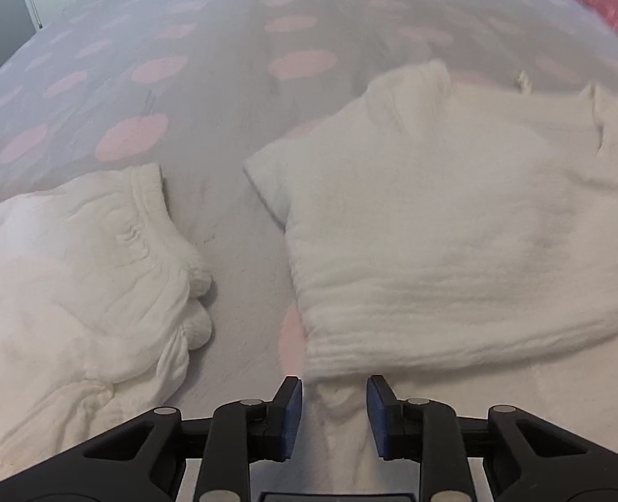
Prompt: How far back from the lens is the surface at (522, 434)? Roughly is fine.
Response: Roughly 0.08 meters

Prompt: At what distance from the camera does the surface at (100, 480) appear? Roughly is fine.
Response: Roughly 0.06 meters

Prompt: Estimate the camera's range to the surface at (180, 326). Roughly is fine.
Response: Roughly 0.18 meters

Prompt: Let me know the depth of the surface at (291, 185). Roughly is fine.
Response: Roughly 0.24 meters

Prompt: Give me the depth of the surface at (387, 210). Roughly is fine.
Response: Roughly 0.22 meters

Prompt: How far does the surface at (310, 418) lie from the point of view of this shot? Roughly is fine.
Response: Roughly 0.17 meters

